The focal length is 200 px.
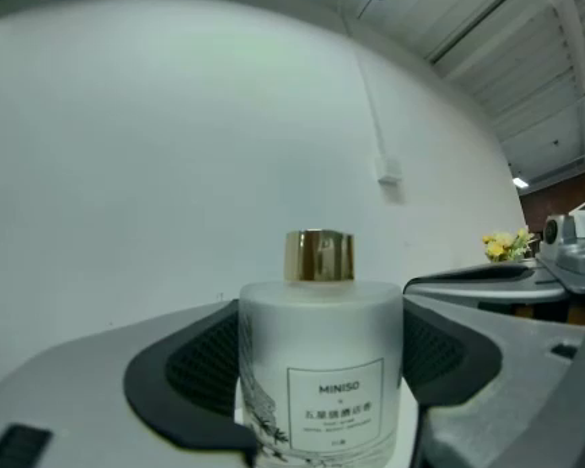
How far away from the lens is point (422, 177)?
2.212ft

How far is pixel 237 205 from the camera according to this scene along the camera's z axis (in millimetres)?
465

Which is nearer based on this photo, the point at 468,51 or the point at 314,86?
the point at 314,86

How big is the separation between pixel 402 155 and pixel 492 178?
0.94 meters

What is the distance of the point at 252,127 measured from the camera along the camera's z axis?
1.660 ft

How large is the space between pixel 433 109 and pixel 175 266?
52.32 inches

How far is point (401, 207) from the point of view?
607 millimetres

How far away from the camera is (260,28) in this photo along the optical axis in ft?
1.90

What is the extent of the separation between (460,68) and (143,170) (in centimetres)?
211.7

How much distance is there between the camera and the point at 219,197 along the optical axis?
1.494 ft

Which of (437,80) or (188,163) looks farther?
(437,80)

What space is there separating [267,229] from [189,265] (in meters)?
0.19

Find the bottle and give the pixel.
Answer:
(321, 387)

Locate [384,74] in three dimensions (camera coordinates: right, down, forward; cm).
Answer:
(43.9, -77.9, 74.8)

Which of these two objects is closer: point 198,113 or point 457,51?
point 198,113

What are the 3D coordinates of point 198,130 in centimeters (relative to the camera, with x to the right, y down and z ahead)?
(-24.6, -25.6, 46.2)

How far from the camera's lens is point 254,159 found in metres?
0.49

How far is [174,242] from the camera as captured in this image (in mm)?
414
